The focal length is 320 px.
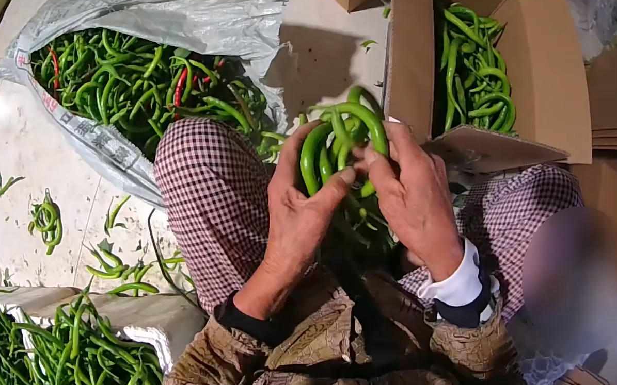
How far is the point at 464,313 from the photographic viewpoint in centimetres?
25.8

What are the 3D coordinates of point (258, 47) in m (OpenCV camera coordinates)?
(-0.083, -0.259, 0.520)

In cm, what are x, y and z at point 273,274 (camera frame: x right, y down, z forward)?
(-3.4, 8.0, 30.0)

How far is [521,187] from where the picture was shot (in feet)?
1.127

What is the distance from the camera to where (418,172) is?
0.251 metres

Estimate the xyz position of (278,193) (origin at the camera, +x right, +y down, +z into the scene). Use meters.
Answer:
(-0.028, 0.001, 0.304)

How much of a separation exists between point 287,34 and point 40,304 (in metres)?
0.961

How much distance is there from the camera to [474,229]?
15.94 inches

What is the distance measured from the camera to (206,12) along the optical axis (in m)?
0.532

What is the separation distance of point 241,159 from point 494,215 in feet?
1.086

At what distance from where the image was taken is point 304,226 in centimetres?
29.0

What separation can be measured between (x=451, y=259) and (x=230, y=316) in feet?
0.723

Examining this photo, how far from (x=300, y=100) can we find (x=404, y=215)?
1.846 feet

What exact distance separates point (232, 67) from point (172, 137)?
1.481 feet

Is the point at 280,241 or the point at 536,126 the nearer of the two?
the point at 280,241

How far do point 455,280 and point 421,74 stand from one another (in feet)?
0.923

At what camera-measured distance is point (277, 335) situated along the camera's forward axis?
1.127 feet

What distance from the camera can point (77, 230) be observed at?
2.535 feet

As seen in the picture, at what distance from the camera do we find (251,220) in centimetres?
36.3

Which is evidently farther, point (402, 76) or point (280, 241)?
point (402, 76)

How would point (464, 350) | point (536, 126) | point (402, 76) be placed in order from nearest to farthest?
point (464, 350) < point (402, 76) < point (536, 126)

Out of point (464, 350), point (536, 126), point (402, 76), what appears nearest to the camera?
point (464, 350)
